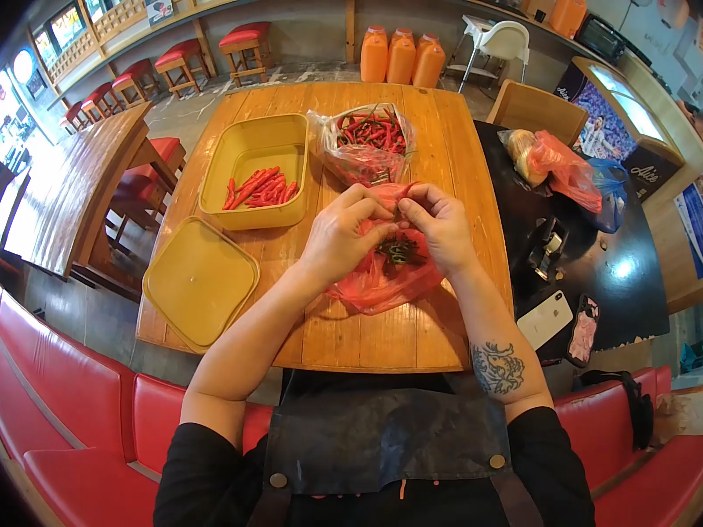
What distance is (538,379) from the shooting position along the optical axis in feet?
0.841

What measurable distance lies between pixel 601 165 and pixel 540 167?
158 millimetres

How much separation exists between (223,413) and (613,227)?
2.620 ft

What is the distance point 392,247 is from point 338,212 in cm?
12.6

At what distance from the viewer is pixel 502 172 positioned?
56.6cm

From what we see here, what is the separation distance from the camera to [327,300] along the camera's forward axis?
0.357 meters

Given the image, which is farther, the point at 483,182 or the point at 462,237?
the point at 483,182

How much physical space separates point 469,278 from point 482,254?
0.134m

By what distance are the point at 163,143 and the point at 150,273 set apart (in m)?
0.873

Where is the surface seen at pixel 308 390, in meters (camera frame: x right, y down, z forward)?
(-0.082, 0.235, 0.462)

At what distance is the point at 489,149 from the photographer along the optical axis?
57.5 cm

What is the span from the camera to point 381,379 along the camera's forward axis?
1.708 feet

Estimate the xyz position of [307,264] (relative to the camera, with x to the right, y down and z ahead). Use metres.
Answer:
(-0.045, 0.001, 0.281)

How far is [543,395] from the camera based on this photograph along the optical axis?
25.0cm

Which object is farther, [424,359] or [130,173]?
[130,173]

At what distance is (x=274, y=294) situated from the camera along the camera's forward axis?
283 mm

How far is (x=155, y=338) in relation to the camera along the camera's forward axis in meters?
0.334

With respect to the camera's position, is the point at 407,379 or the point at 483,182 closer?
the point at 483,182

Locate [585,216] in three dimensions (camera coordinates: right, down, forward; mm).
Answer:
(578, -118, 478)

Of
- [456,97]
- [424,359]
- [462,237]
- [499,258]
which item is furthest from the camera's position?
[456,97]

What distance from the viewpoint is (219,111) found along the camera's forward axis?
523 mm

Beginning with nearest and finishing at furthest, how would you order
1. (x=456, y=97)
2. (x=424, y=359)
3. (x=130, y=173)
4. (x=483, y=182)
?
(x=424, y=359) < (x=483, y=182) < (x=456, y=97) < (x=130, y=173)

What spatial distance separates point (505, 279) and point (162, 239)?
56.9 cm
